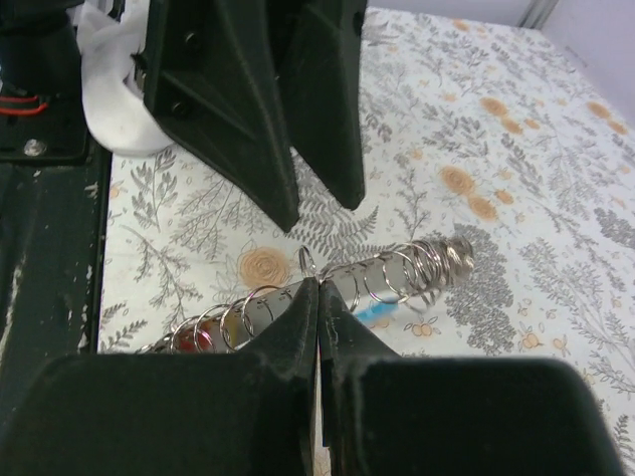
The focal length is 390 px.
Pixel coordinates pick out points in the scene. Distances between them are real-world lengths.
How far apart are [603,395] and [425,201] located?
217 millimetres

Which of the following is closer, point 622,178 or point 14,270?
point 14,270

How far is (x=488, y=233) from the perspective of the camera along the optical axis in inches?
15.02

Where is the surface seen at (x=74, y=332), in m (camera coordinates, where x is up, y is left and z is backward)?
(-0.060, 0.154, -0.247)

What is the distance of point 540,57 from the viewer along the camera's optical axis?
0.656 meters

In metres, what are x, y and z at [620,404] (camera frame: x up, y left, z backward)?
(-0.131, -0.238, -0.303)

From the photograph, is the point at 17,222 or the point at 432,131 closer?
the point at 17,222

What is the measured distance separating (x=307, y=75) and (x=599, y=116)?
591 millimetres

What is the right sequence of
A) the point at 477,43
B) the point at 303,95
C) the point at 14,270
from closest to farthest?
1. the point at 303,95
2. the point at 14,270
3. the point at 477,43

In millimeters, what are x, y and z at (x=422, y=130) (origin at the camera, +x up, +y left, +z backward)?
(126, -122, -458)

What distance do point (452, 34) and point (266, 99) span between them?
61.4 centimetres

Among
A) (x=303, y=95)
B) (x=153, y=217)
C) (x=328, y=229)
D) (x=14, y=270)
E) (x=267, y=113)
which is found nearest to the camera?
(x=267, y=113)

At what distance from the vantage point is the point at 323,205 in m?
0.356

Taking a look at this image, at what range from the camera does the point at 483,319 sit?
0.321m

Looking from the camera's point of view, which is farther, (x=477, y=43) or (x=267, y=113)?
(x=477, y=43)

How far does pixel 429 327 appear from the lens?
1.005 ft

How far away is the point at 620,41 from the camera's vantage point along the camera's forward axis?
61.4 centimetres

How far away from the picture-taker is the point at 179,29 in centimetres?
14.5

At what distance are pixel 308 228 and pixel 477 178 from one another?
0.212m

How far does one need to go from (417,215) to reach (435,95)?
218mm

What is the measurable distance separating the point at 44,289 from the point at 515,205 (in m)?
0.428

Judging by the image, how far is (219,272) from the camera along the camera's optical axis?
295 mm

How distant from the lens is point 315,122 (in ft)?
0.606
